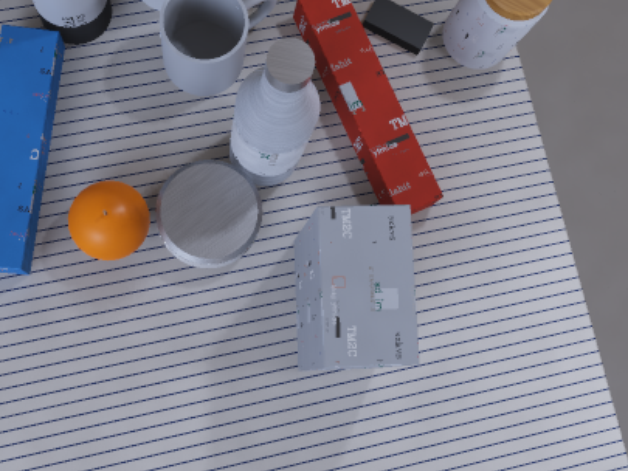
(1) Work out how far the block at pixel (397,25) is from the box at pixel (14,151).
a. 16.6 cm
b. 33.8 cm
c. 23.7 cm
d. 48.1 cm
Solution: b
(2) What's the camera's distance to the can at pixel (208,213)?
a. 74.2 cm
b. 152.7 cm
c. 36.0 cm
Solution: a
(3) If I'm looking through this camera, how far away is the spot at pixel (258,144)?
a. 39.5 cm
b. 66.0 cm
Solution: b
